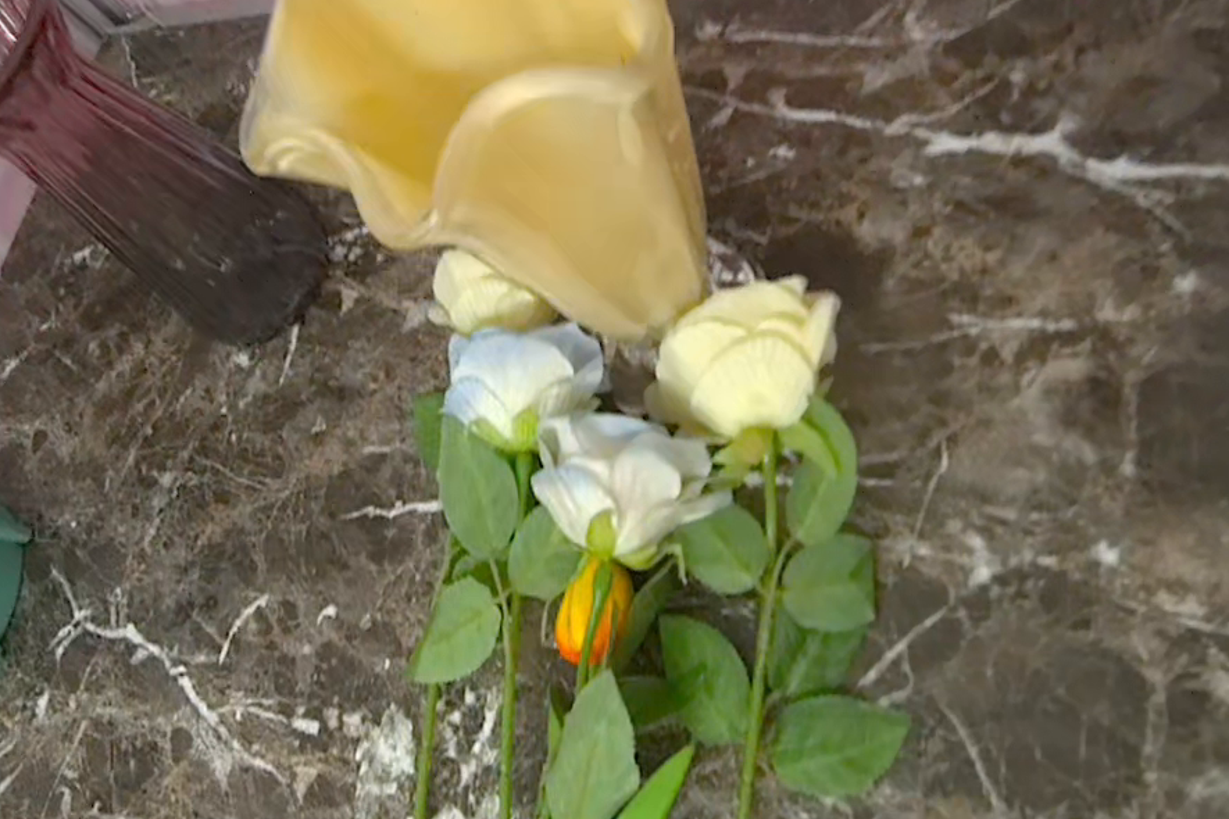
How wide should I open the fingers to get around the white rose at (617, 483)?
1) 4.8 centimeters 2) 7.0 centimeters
2)

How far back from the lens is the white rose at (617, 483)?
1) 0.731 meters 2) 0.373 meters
2)

